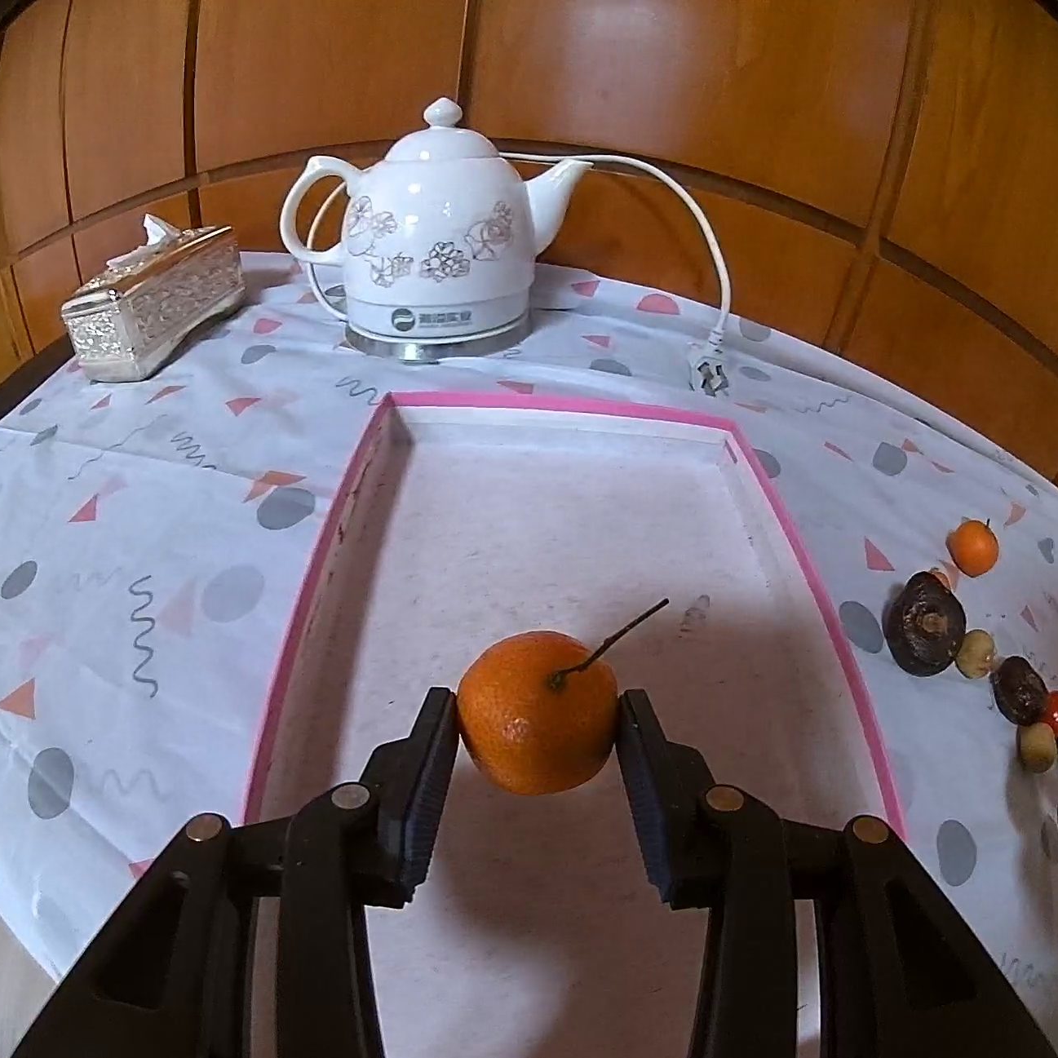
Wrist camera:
Is the width of the orange fruit at pixel (536, 738) smaller than 0.02 m? (yes/no) -> no
The white kettle is the goal; which way does the orange fruit at pixel (536, 738) move relative to the camera: farther or closer? -> farther
Toward the orange fruit at pixel (536, 738), how far does the tissue box at pixel (146, 299) need to go in each camera direction: left/right, up/down, forward/back? Measure in m. Use signs: + is right and up and forward. -> (0.329, -0.262, -0.184)
left or right: which way does the white kettle go to reach the tissue box at pixel (146, 299)? -> left
